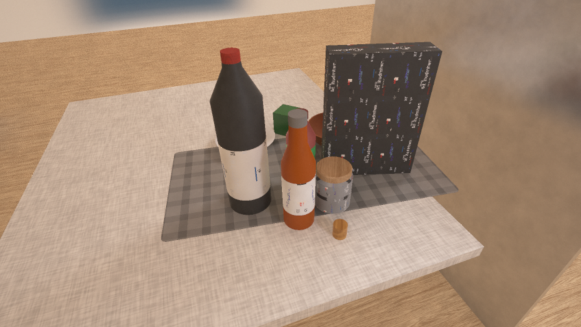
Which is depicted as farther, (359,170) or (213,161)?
(213,161)

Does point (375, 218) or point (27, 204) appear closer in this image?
point (375, 218)

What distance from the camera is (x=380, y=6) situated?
3.964 feet

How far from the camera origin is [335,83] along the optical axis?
585 millimetres

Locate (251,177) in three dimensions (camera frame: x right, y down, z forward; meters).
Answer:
(-0.071, 0.025, 0.574)

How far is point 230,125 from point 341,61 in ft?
0.75

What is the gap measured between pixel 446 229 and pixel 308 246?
0.26m

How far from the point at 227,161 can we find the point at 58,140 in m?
0.63

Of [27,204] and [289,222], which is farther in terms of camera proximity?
[27,204]

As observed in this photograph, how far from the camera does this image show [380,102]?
61.0 centimetres

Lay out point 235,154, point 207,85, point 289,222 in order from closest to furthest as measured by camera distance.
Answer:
point 235,154 < point 289,222 < point 207,85

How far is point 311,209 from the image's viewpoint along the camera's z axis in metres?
0.58

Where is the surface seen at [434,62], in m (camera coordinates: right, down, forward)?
(0.260, -0.182, 0.565)

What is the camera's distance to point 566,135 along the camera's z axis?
686 mm

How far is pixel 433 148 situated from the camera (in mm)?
1097

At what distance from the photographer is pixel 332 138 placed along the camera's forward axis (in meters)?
0.66

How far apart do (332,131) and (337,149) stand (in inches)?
1.89

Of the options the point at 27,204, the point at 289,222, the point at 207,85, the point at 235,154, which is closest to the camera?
the point at 235,154

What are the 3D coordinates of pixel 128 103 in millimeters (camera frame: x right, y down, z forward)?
(-544, -201, 1051)

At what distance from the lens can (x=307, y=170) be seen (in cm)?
51.4

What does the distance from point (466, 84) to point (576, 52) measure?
27.9 cm

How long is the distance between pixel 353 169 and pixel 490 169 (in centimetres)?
46.4

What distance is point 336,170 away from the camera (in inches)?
22.94
